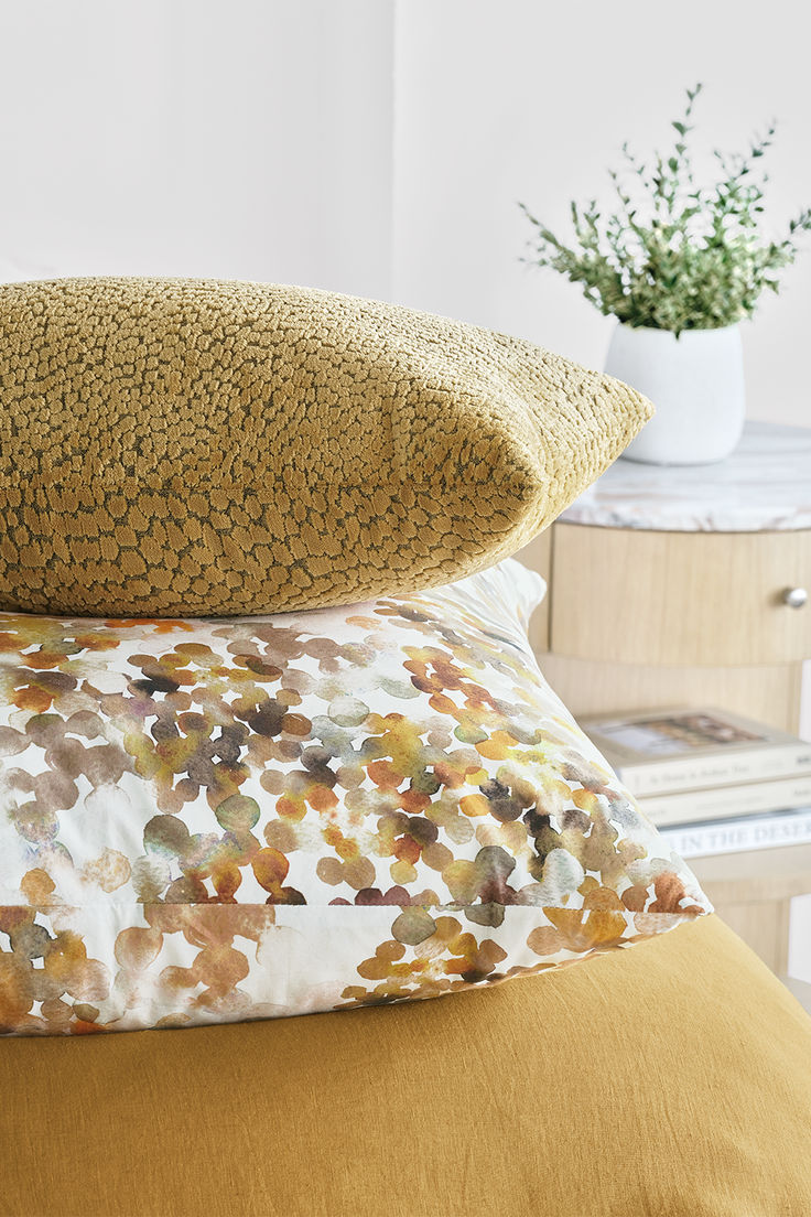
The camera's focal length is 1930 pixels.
In this image, is the white ceramic planter at x=682, y=390 narrower than 1ft? Answer: Yep.
distance from camera to the white ceramic planter at x=682, y=390? No need to be exact. Answer: 6ft.
